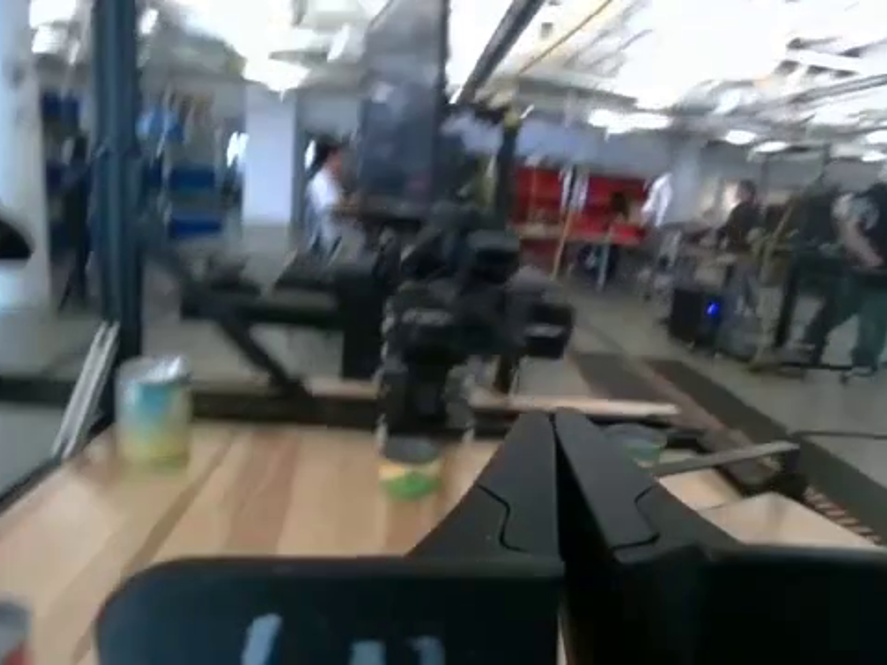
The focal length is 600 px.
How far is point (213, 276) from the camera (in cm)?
113.9
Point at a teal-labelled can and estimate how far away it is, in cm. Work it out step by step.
Position in the image: (152, 427)
Edge pixels: (153, 357), (153, 466)
Size in the image = 466 - 357 = 109 px
Actual size ≈ 10.8 cm
Depth = focal length * actual size / size in the image = 600 * 10.8 / 109 = 59.4 cm
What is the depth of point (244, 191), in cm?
426.6
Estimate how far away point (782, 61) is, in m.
4.469
